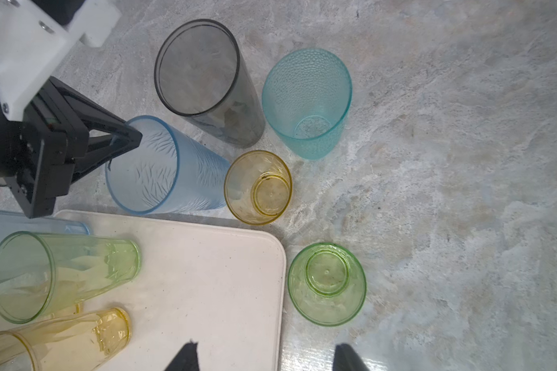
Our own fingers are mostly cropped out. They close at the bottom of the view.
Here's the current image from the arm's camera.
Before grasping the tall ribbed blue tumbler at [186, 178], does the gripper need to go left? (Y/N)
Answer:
Y
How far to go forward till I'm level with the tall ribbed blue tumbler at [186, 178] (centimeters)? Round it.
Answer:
17 centimeters in the pointing direction.
